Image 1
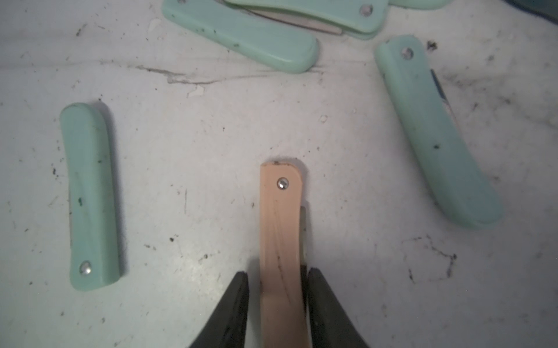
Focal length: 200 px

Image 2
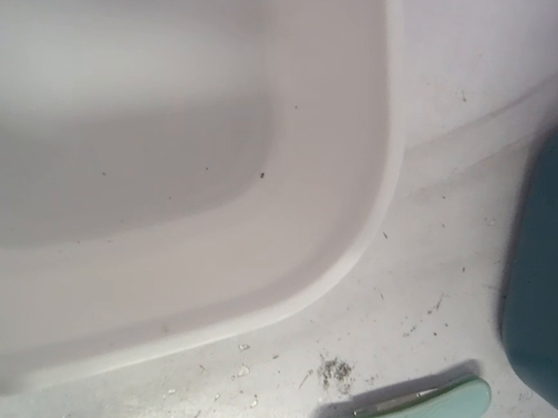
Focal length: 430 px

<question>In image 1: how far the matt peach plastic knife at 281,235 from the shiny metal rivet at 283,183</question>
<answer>~0.022 m</answer>
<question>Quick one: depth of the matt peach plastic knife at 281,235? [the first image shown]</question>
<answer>~0.091 m</answer>
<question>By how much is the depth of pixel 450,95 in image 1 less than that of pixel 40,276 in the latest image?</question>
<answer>0.054 m</answer>
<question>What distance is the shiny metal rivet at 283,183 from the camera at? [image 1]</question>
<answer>~0.095 m</answer>
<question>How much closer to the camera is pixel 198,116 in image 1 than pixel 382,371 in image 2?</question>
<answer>0.108 m</answer>
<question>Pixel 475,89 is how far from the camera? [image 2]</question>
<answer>~0.208 m</answer>
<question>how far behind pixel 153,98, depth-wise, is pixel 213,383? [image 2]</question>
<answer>~0.030 m</answer>
